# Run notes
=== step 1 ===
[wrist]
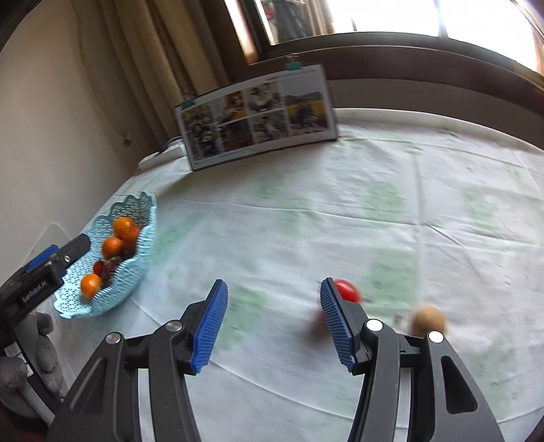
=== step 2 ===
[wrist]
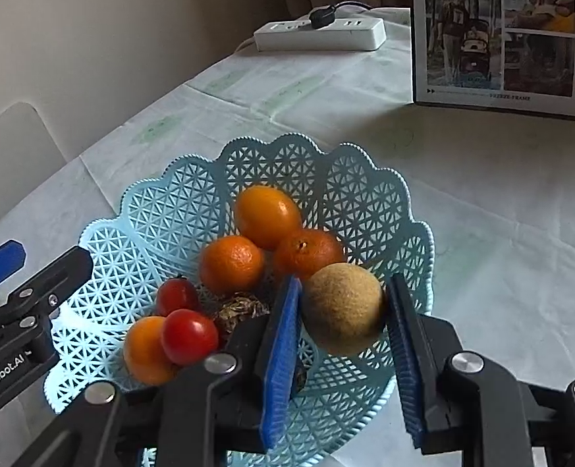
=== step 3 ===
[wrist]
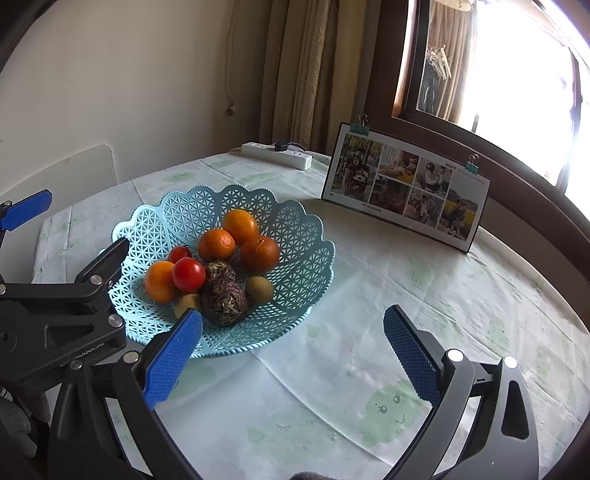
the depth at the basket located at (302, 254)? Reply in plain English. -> Relative to the camera, the basket located at (302, 254) sits at a depth of 0.226 m.
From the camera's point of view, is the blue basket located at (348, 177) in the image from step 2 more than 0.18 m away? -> Yep.
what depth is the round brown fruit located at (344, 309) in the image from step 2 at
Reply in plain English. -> The distance between the lens and the round brown fruit located at (344, 309) in the image from step 2 is 0.110 m.
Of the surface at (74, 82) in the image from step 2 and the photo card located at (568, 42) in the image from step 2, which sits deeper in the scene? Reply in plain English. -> Ranking the surface at (74, 82) in the image from step 2 and the photo card located at (568, 42) in the image from step 2 by depth, the farther comes out as the surface at (74, 82) in the image from step 2.
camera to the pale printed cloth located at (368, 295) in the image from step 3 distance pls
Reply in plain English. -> In camera coordinates, the pale printed cloth located at (368, 295) in the image from step 3 has a depth of 0.230 m.
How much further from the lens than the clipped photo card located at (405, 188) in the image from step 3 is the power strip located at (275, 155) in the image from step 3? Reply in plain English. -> The range offset of the power strip located at (275, 155) in the image from step 3 beyond the clipped photo card located at (405, 188) in the image from step 3 is 0.178 m.
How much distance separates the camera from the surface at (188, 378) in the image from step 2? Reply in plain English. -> The distance from the camera to the surface at (188, 378) in the image from step 2 is 0.079 m.
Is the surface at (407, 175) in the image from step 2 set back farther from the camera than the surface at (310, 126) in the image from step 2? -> Nope.
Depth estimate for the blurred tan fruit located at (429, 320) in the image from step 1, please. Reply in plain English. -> The z-distance from the camera to the blurred tan fruit located at (429, 320) in the image from step 1 is 0.100 m.
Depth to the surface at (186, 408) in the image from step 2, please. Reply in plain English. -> The camera sees the surface at (186, 408) in the image from step 2 at a depth of 0.070 m.
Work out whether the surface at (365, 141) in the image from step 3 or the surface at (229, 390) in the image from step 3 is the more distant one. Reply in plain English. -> Comparing how far the surface at (365, 141) in the image from step 3 and the surface at (229, 390) in the image from step 3 are from the camera, the farther is the surface at (365, 141) in the image from step 3.
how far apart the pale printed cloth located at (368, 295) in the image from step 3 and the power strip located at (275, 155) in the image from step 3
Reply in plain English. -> The pale printed cloth located at (368, 295) in the image from step 3 and the power strip located at (275, 155) in the image from step 3 sit about 0.414 m from each other.
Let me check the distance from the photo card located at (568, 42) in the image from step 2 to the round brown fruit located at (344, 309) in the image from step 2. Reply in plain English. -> The vector from the photo card located at (568, 42) in the image from step 2 to the round brown fruit located at (344, 309) in the image from step 2 has a length of 0.301 m.
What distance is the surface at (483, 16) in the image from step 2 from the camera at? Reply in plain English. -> The z-distance from the camera to the surface at (483, 16) in the image from step 2 is 0.271 m.
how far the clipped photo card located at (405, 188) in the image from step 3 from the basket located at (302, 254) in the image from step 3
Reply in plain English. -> In the real scene, the clipped photo card located at (405, 188) in the image from step 3 and the basket located at (302, 254) in the image from step 3 are separated by 0.237 m, point to point.
